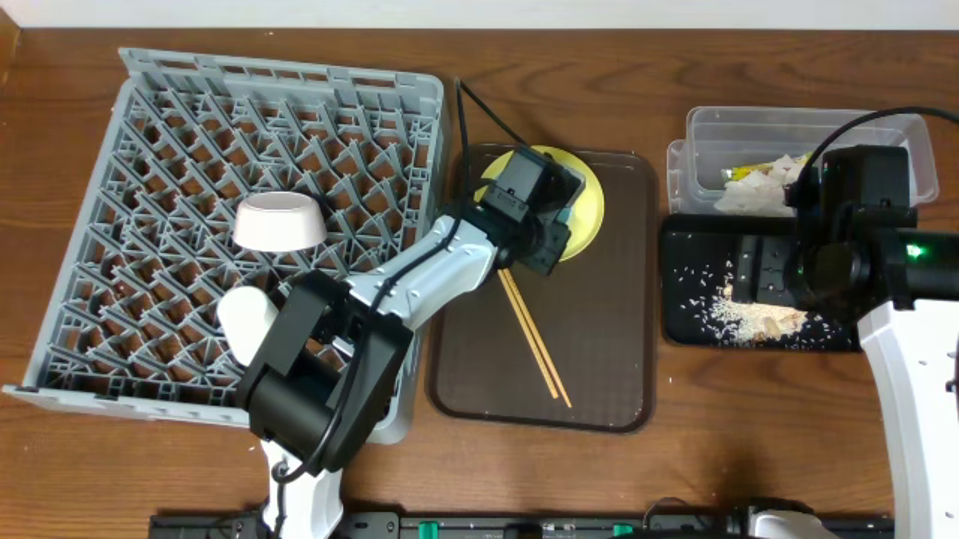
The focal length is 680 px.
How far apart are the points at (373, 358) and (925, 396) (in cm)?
35.7
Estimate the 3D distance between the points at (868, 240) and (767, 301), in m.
0.174
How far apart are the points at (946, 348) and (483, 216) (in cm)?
38.4
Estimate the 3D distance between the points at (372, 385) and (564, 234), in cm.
39.6
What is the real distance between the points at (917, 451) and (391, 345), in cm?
34.3
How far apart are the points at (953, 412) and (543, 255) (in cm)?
46.4
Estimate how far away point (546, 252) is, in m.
0.818
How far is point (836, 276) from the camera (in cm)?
49.7
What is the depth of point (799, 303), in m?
0.646
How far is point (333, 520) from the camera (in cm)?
67.7
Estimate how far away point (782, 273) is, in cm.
64.9
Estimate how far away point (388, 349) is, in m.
0.471
